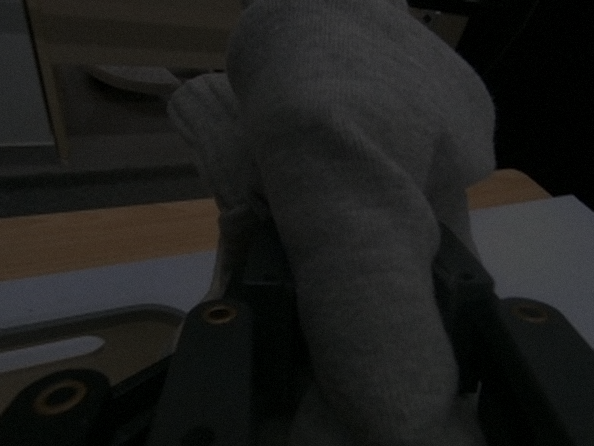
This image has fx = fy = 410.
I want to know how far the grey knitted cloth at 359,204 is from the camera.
Roughly 2.9 in from the viewpoint.
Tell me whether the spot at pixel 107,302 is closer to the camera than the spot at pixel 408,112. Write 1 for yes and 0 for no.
0
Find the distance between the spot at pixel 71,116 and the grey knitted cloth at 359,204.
Estimated: 67.3 in.
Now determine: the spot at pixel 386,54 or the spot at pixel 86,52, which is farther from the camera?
The spot at pixel 86,52 is the more distant one.
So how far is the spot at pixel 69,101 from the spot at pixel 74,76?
Best guess: 7.9 in.
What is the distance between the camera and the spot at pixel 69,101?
The camera is 62.2 in from the spot at pixel 69,101.
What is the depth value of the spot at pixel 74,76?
Estimated at 67.4 in.
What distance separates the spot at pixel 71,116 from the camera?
About 59.5 in from the camera.
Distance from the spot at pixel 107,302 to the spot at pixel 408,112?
About 12.3 in, straight-line.
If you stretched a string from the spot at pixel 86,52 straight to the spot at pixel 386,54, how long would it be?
My estimate is 53.0 in.
